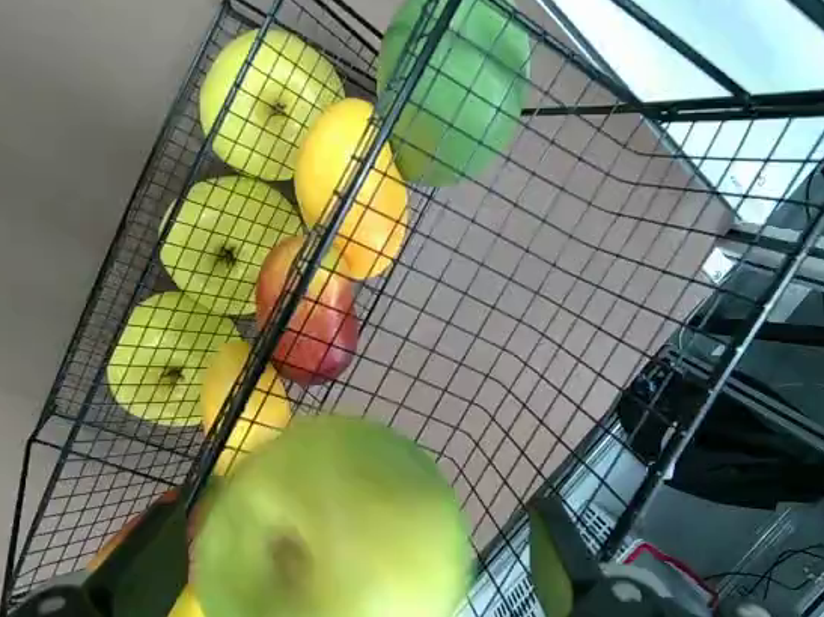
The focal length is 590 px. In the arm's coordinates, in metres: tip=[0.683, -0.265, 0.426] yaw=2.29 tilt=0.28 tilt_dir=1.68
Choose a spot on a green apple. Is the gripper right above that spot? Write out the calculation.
Green apple: at (333, 542)
Going straight down, the gripper lands at: (363, 501)
Offset right in the image: about -0.009 m
Offset up in the image: about -0.003 m
Image right, in the arm's axes = (cos(yaw), sin(yaw)) = (cos(2.29), sin(2.29)) = (-0.659, 0.752)
Image up, in the arm's axes = (-sin(yaw), cos(yaw)) = (-0.752, -0.659)
Move = offset right * image right + offset up * image up = -0.009 * (-0.659, 0.752) + (-0.003) * (-0.752, -0.659) = (0.008, -0.005) m
Target = tip + move = (0.683, -0.265) + (0.008, -0.005) = (0.691, -0.270) m
Length of the move = sqrt(0.008^2 + (-0.005)^2) = 0.009 m
Lined up (within 0.02 m)? 0.009 < 0.02, so yes
